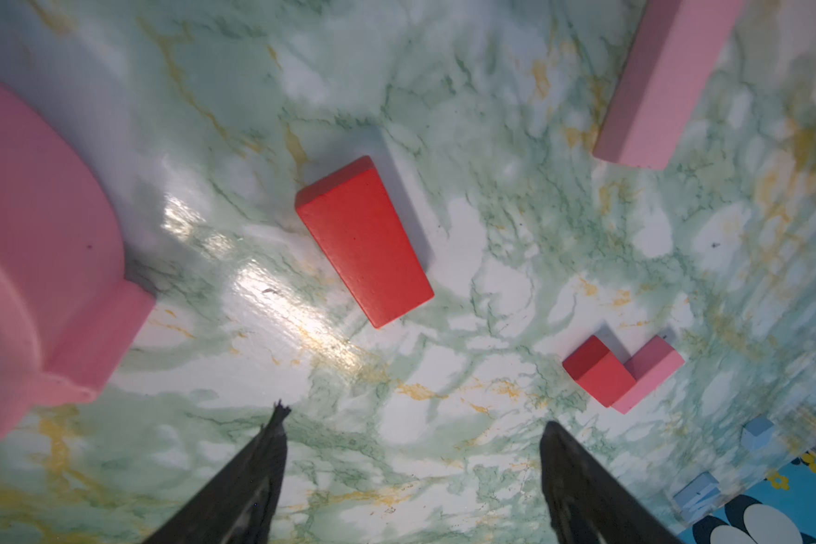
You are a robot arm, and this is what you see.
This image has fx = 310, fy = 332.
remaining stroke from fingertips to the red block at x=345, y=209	0.04 meters.
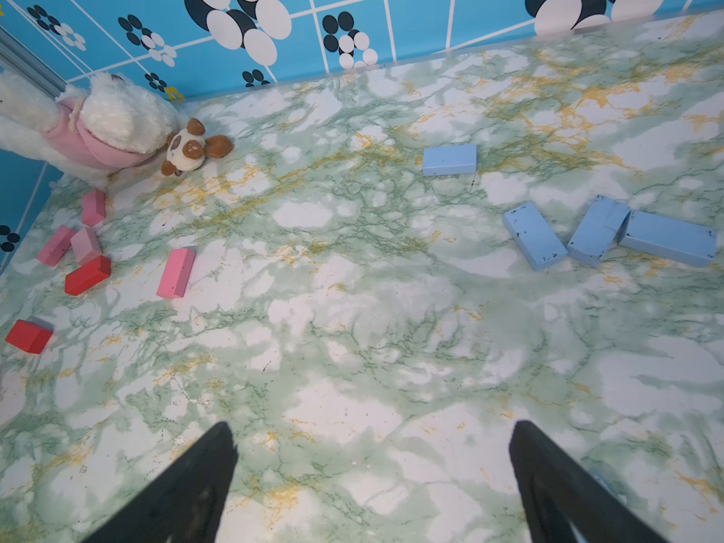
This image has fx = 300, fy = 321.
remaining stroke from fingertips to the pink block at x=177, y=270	0.28 meters.
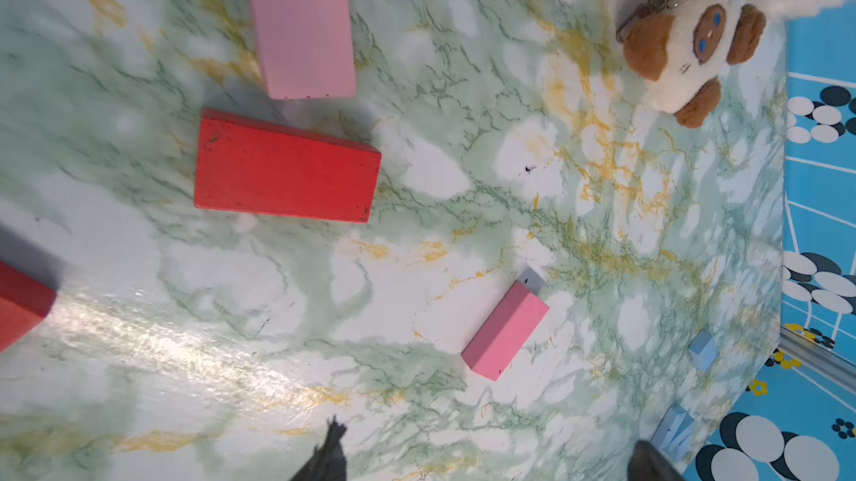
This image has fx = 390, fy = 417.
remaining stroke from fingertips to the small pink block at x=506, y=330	0.15 meters.
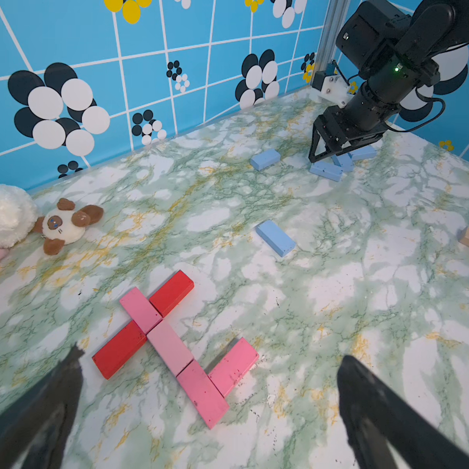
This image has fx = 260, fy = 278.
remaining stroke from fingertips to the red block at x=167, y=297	0.22 meters.
